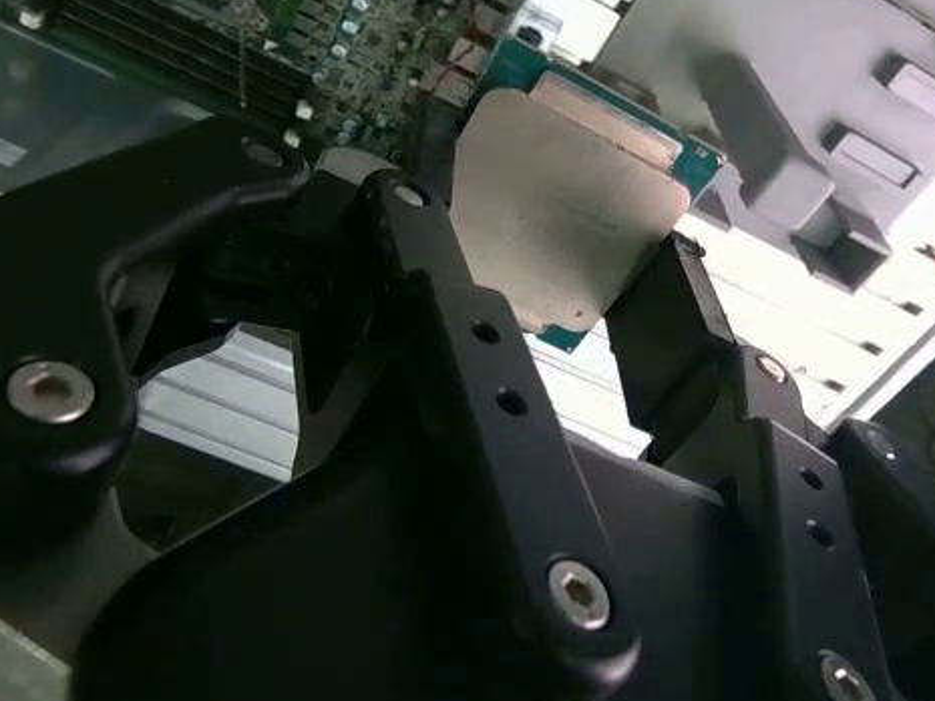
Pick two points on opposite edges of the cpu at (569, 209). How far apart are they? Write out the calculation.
Real size: about 4.1 cm
Edge pixels: (457, 146), (648, 254)
Apparent size = sqrt((648 - 457)^2 + (254 - 146)^2) = 219 px
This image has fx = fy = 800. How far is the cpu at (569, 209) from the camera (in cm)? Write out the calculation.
Distance from the camera = focal length * real size / apparent size = 800 * 4.1 / 219 = 15.0 cm
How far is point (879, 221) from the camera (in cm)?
49.8
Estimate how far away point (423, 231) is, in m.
0.103
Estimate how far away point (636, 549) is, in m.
0.078
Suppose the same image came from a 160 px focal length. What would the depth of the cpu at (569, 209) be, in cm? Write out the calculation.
Distance from the camera = focal length * real size / apparent size = 160 * 4.1 / 219 = 3.0 cm
